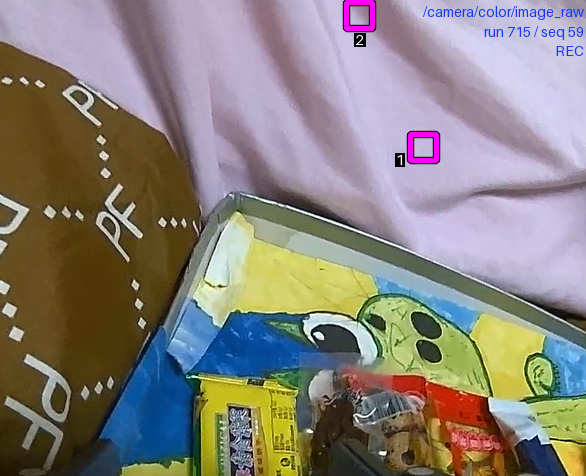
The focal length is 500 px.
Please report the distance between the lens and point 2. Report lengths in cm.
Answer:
32.8 cm
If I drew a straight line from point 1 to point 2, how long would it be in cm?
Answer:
10.5 cm
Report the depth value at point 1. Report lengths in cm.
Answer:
35.4 cm
